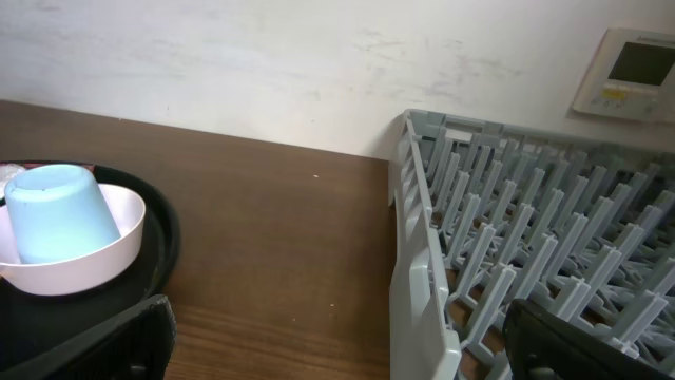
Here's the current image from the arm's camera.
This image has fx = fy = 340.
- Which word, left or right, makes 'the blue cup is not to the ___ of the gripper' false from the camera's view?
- left
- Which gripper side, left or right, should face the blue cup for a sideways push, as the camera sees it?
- left
